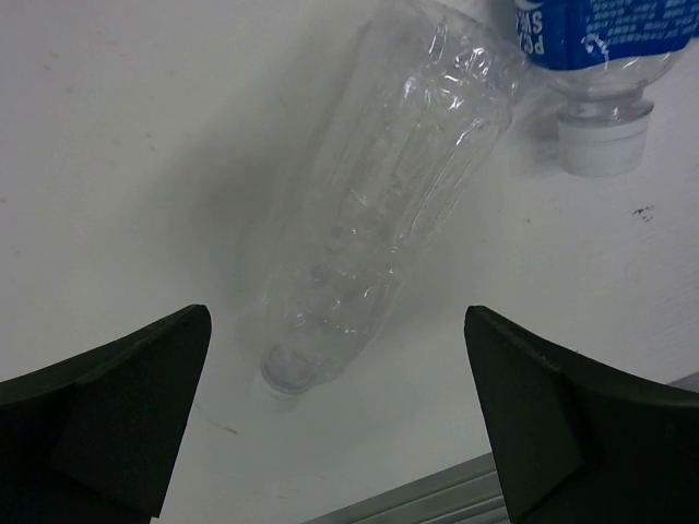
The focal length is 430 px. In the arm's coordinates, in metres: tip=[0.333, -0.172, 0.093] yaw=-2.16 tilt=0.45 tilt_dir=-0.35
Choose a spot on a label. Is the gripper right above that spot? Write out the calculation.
Label: pixel (566, 35)
Spot straight below the gripper: (361, 227)
Offset right in the picture ≈ 0.071 m
Offset up in the picture ≈ 0.087 m
Picture right, in the arm's axes = (cos(yaw), sin(yaw)) = (cos(-2.16), sin(-2.16)) = (-0.556, -0.831)
Picture up, in the arm's axes = (-sin(yaw), cos(yaw)) = (0.831, -0.556)
Move = offset right * picture right + offset up * picture up = 0.071 * (-0.556, -0.831) + 0.087 * (0.831, -0.556) = (0.033, -0.107) m
Goal = tip + move = (0.333, -0.172) + (0.033, -0.107) = (0.366, -0.279) m
Length of the move = sqrt(0.033^2 + (-0.107)^2) = 0.112 m
Lined up (within 0.02 m)? 0.112 >= 0.02, so no
